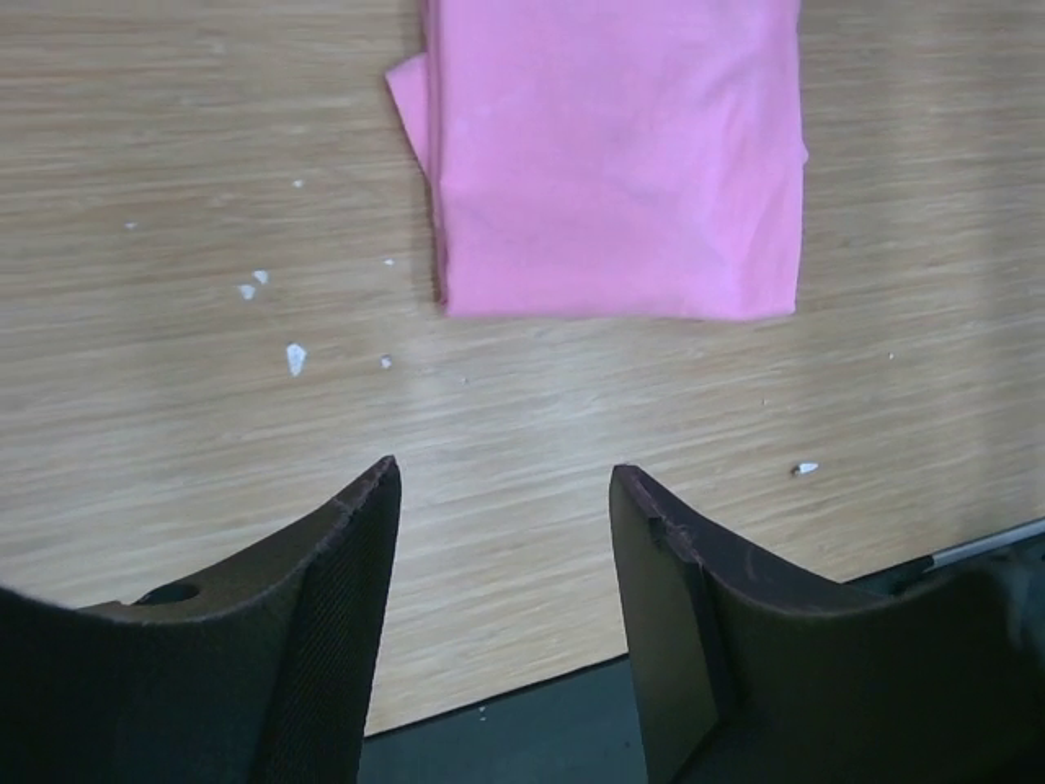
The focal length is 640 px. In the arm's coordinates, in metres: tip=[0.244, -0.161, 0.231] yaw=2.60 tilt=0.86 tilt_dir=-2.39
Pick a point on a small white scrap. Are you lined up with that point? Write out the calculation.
Small white scrap: at (296, 351)
Spot straight below the gripper: (396, 407)
Gap right in the picture ≈ -0.052 m
Gap up in the picture ≈ 0.030 m
Picture right, in the arm's axes = (cos(yaw), sin(yaw)) = (cos(2.60), sin(2.60)) = (-0.857, 0.516)
Picture up, in the arm's axes = (-sin(yaw), cos(yaw)) = (-0.516, -0.857)
Move = gap right × picture right + gap up × picture up = -0.052 × (-0.857, 0.516) + 0.030 × (-0.516, -0.857) = (0.029, -0.053) m
Goal = tip + move = (0.244, -0.161) + (0.029, -0.053) = (0.273, -0.214) m
Length of the move = √(0.029² + (-0.053)²) = 0.060 m
Lined up (within 0.02 m)? 0.060 ≥ 0.02, so no
